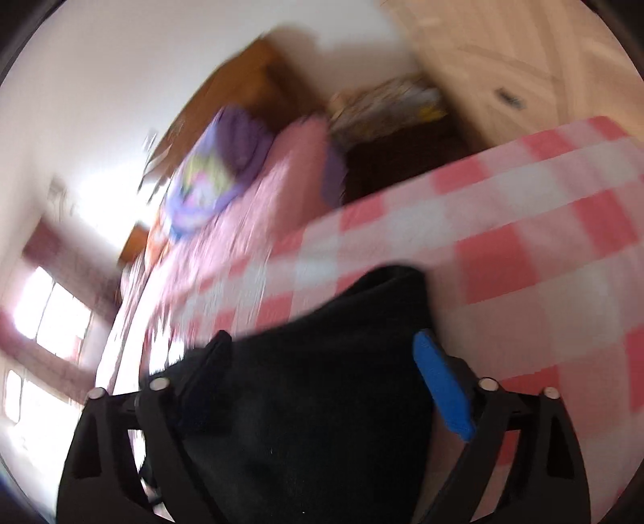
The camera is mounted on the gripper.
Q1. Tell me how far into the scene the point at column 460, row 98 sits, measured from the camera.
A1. 703 mm

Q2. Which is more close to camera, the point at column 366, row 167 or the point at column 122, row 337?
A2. the point at column 366, row 167

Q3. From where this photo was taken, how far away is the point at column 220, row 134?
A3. 900 mm

